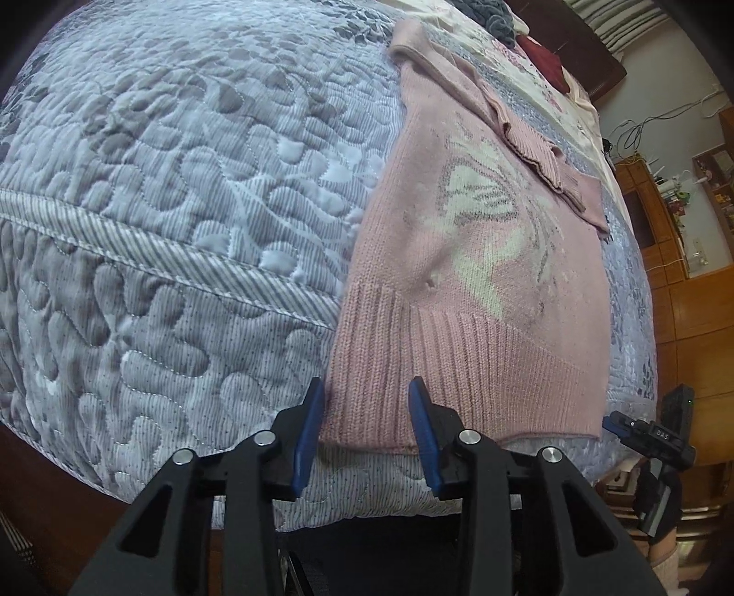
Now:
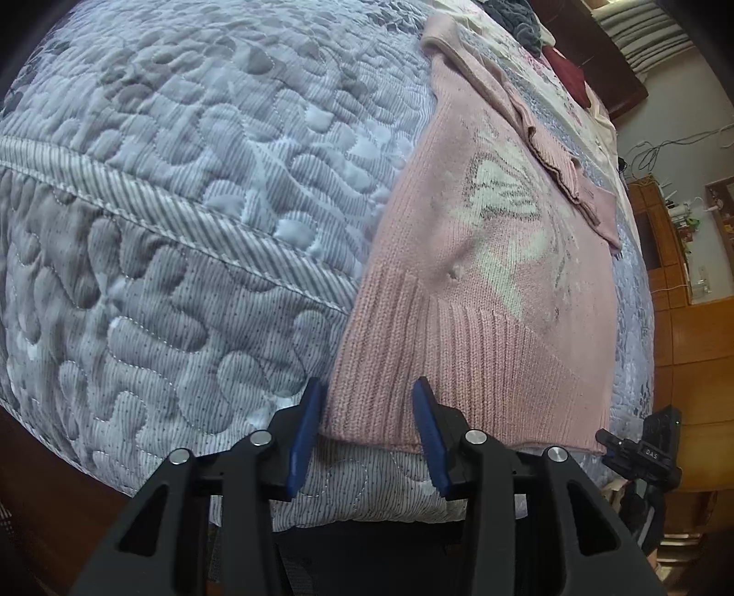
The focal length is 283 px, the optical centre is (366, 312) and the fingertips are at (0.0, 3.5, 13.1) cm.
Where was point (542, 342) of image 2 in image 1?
[527, 337]
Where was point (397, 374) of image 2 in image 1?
[386, 380]
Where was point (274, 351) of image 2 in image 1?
[269, 370]
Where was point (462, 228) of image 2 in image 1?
[436, 237]
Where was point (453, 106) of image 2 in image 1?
[422, 116]
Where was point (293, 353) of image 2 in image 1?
[288, 370]
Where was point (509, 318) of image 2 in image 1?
[489, 319]
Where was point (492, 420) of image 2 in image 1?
[481, 416]
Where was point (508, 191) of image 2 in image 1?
[483, 194]
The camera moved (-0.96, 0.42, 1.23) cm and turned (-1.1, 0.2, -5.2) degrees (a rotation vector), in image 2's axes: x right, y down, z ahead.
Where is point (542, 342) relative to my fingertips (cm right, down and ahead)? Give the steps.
Match in image 1: (527, 337)
Lens distortion: too large to triangulate
Estimated depth ~ 17.8 cm
Right of the camera ~ 13.0 cm
Down from the camera ~ 2.3 cm
From the fingertips = (right, down, depth) - fingertips = (13.0, 2.3, 17.8) - (0.0, 3.5, 13.1) = (13.0, -1.2, 4.7) cm
Is that point where the fingertips would close? no
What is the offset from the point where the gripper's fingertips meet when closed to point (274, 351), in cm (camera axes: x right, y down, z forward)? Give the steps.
Match in image 1: (269, 370)
Lens distortion: too large to triangulate
Estimated depth ~ 11.2 cm
Right of the camera ~ -3.8 cm
Down from the camera ~ 1.7 cm
From the fingertips = (right, down, depth) - fingertips = (-3.8, 1.7, 11.2) - (0.0, 3.5, 13.1) = (-3.8, -1.8, -1.9) cm
Is that point where the fingertips would close? no
